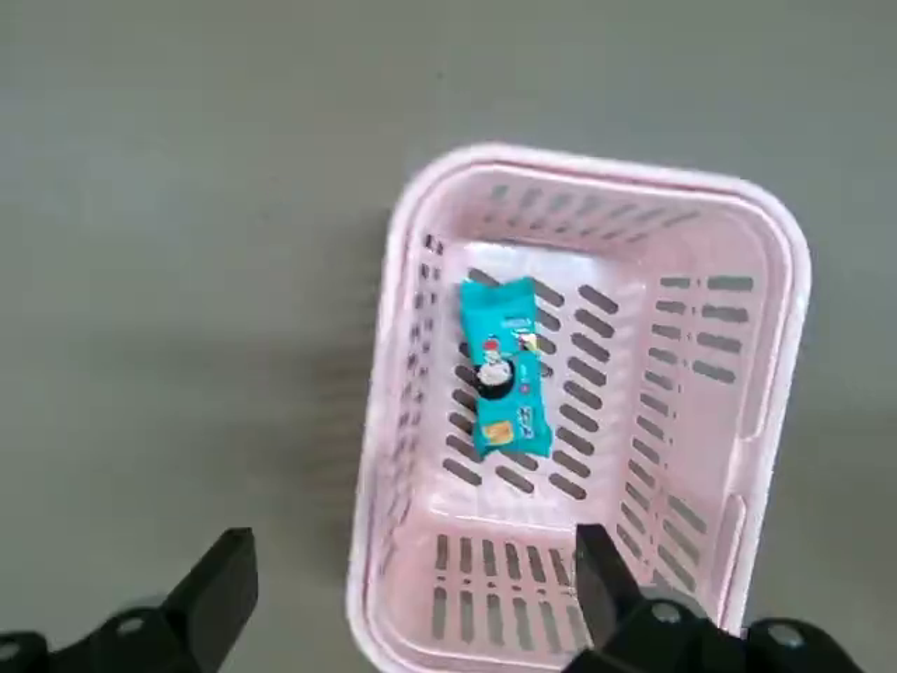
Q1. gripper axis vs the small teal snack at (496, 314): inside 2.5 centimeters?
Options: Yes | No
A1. No

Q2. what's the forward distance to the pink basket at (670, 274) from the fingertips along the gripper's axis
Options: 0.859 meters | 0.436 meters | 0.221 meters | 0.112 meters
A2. 0.221 meters

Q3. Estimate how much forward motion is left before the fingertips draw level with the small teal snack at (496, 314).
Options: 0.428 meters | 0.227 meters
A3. 0.227 meters

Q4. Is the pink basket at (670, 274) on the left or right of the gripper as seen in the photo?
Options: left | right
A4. right

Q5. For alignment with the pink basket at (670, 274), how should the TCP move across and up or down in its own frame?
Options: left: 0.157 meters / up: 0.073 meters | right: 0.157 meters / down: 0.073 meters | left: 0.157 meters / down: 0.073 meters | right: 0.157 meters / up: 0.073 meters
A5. right: 0.157 meters / up: 0.073 meters

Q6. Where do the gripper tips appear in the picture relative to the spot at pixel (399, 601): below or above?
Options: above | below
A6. above

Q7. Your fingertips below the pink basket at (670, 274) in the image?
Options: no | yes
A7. yes

